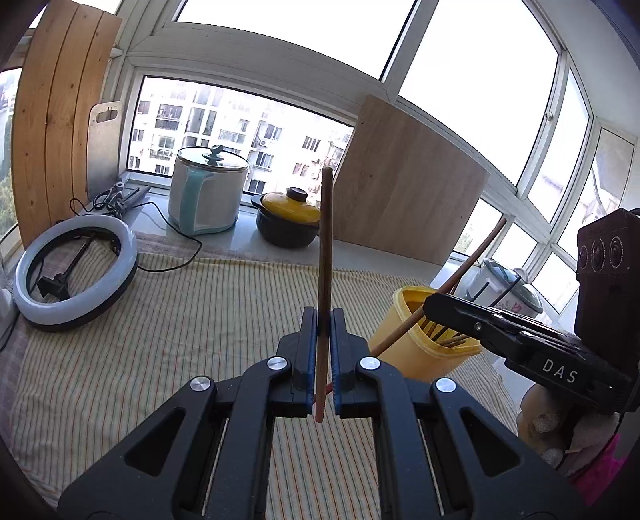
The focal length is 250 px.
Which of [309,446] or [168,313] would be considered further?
[168,313]

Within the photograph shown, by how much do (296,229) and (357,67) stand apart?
1.547 feet

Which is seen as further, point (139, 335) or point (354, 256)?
point (354, 256)

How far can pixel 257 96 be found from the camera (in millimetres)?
547

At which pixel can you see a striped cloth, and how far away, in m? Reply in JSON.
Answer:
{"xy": [180, 340], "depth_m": 0.269}

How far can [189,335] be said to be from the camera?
28.2cm

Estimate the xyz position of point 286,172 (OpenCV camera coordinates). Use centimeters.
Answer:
(-10.1, -23.5, 69.1)

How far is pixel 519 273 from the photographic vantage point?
0.59m

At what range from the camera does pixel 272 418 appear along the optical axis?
0.212 feet

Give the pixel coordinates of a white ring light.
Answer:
(76, 272)

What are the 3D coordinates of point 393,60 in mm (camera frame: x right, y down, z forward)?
(198, -525, 499)

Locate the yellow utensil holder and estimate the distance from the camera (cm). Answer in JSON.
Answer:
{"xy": [424, 351], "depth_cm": 23.7}

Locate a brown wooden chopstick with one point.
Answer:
(325,247)

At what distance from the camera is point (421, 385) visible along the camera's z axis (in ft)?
0.23

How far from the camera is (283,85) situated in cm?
49.2

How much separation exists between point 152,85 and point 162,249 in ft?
1.58

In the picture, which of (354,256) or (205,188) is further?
(354,256)

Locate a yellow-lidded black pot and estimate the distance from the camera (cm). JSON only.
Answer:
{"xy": [287, 223], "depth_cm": 52.6}

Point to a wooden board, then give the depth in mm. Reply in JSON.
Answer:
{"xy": [407, 184], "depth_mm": 679}

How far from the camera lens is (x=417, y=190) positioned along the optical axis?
0.70 m

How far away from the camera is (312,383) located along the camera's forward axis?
0.07 m

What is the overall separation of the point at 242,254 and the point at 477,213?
1035 mm

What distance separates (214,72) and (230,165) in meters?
0.26
